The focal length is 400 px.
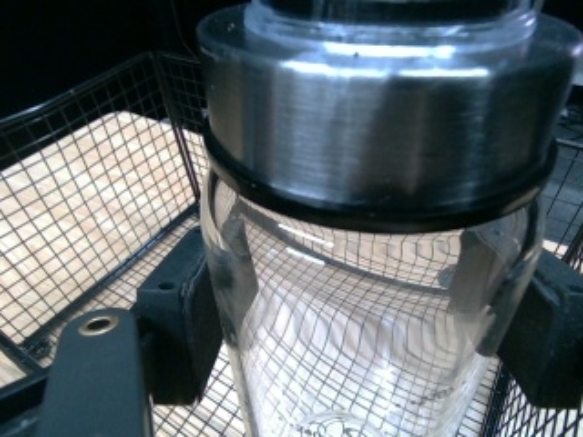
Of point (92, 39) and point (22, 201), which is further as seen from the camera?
point (92, 39)

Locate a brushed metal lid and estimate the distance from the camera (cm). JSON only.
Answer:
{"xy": [387, 110], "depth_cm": 4.3}

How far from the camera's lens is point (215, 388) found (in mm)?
279

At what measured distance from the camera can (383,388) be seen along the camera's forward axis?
0.217 feet

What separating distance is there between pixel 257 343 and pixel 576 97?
221.7 cm

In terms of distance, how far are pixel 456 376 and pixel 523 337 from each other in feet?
0.072

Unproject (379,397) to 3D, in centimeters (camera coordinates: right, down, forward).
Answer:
(1.5, 3.1, 6.7)

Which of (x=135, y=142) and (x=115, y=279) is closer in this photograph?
(x=115, y=279)

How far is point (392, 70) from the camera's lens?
4.2cm

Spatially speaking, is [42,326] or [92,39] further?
[92,39]

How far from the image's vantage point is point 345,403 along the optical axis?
0.069 m

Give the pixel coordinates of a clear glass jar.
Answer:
(368, 301)

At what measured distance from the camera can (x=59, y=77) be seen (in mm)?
1041

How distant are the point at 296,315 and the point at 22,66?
1.169 meters

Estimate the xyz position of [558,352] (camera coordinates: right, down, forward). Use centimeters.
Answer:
(5.0, 2.5, 7.1)

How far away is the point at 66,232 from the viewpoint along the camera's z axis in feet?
1.332

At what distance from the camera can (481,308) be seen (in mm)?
59

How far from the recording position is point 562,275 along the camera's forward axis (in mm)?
74

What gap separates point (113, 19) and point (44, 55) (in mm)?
205
